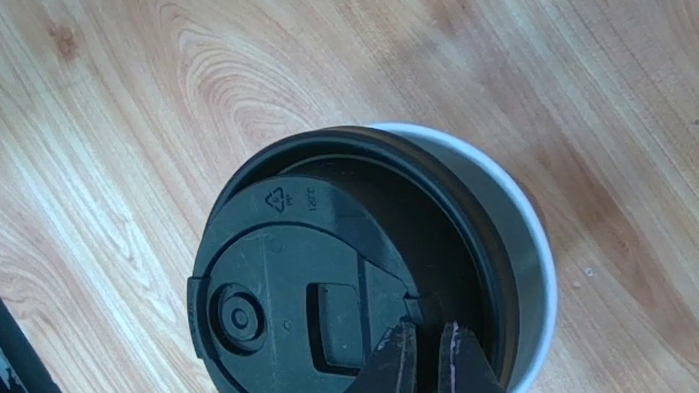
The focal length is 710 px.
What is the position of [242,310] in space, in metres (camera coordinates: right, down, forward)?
(-0.025, 0.028, 0.173)

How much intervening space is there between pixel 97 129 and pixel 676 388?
0.271 metres

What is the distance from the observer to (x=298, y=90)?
0.297 metres

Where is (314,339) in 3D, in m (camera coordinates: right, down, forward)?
(-0.008, 0.033, 0.164)

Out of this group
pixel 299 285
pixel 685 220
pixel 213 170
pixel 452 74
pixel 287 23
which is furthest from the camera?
pixel 213 170

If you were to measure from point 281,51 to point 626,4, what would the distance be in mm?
135

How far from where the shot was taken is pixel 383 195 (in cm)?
15.7

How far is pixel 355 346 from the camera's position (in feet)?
0.523

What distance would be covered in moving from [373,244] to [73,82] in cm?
23.8

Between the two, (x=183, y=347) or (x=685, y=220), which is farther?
(x=183, y=347)

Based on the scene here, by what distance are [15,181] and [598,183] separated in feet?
0.895

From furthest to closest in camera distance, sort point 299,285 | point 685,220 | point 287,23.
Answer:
point 287,23, point 685,220, point 299,285

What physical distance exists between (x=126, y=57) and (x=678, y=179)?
0.236m

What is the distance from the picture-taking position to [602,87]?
0.249 metres

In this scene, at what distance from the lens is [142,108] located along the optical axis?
0.328m

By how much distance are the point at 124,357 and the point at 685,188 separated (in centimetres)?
26.1

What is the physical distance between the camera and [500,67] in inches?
10.37

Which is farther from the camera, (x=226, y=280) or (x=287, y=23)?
(x=287, y=23)

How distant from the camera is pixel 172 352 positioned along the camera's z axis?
0.335m

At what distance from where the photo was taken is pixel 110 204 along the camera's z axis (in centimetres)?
34.0

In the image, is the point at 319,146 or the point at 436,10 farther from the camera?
the point at 436,10

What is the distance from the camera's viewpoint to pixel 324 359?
0.164 metres

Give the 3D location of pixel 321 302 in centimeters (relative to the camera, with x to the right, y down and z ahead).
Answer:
(-0.6, 2.4, 16.3)
